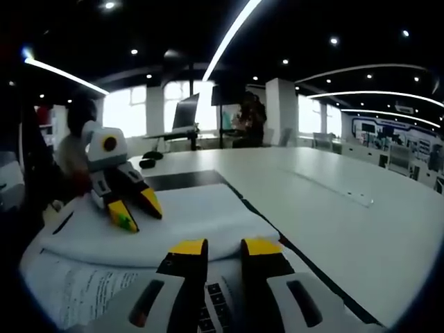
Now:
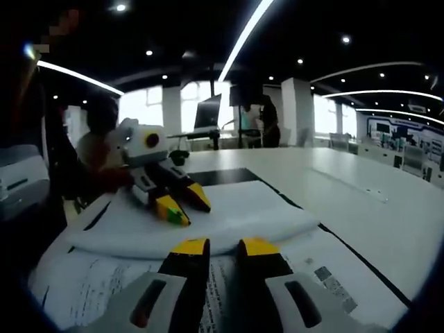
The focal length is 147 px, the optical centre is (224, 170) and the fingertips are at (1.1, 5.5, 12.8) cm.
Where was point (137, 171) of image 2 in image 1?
[96, 175]
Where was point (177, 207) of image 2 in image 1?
[127, 213]
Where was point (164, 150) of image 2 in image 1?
[123, 153]
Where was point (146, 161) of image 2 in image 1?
[105, 165]
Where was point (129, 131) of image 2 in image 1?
[90, 135]
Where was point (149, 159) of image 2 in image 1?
[108, 163]
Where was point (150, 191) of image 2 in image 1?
[105, 196]
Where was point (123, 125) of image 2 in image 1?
[87, 128]
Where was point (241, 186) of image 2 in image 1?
[204, 190]
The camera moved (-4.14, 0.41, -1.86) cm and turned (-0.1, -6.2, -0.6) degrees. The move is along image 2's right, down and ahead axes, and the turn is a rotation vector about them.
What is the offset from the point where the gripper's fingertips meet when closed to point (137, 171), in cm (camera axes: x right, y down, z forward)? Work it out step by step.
In image 1: (96, 175)
Lens distortion: too large to triangulate
Estimated depth ≈ 20.8 cm
Right of the camera ≈ -14.0 cm
Down from the camera ≈ 0.2 cm
From the fingertips = (right, down, depth) - fingertips = (-14.0, 0.2, 20.8) - (1.1, 5.5, 12.8) = (-15.1, -5.3, 8.0) cm
Would closing now pinch that exact spot? no
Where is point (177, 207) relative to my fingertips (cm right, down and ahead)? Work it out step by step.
In image 1: (127, 213)
Lens distortion: too large to triangulate
Estimated depth ≈ 17.6 cm
Right of the camera ≈ -5.9 cm
Down from the camera ≈ 4.7 cm
From the fingertips = (right, down, depth) - fingertips = (-5.9, 4.7, 17.6) - (1.1, 5.5, 12.8) = (-7.0, -0.8, 4.8) cm
Would closing now pinch that exact spot? no
